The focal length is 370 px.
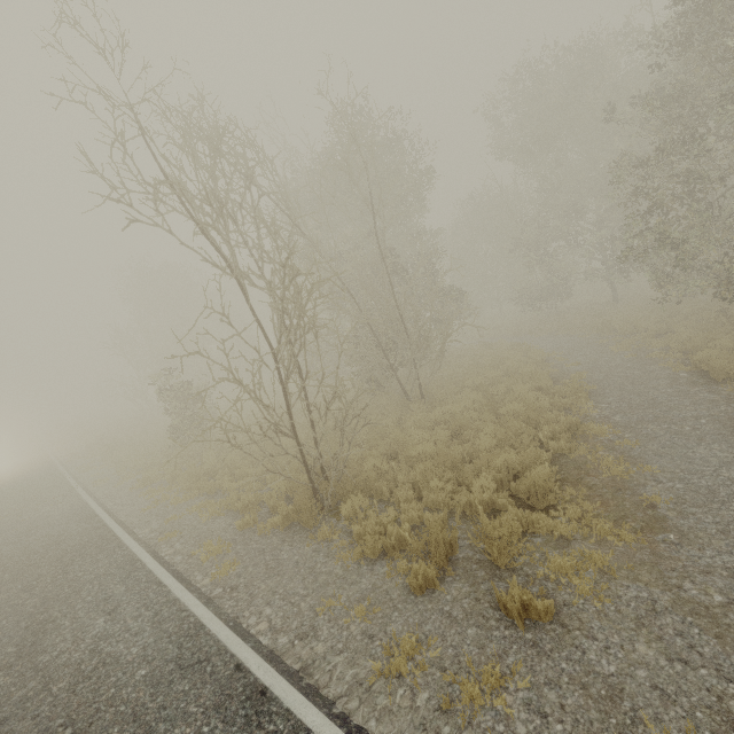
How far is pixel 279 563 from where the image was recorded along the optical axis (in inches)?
258

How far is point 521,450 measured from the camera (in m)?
8.00

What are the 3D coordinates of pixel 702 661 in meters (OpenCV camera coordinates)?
(3.08, 2.70, 3.37)

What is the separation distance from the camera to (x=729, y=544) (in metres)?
4.73

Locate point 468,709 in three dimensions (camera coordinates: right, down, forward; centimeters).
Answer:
(97, 326, 349)

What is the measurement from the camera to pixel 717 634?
11.7 ft

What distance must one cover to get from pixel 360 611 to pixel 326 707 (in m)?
1.22

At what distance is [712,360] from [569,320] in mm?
15281

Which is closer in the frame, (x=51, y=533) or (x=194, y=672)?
(x=194, y=672)

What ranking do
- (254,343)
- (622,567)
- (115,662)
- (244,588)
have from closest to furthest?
(622,567) < (115,662) < (244,588) < (254,343)

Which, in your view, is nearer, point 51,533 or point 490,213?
point 51,533

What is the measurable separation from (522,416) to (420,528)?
14.7ft

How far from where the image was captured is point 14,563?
893 centimetres

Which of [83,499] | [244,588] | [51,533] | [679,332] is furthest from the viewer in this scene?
[679,332]

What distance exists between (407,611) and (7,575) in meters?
9.59

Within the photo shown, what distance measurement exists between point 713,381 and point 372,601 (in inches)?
416

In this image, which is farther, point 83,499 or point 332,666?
point 83,499

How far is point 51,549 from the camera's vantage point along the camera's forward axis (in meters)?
9.23

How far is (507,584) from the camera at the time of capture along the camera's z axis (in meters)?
4.79

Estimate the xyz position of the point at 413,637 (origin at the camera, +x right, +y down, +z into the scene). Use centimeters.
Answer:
(53, 308, 419)

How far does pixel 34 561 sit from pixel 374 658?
9.31m

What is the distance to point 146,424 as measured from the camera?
27.1 m
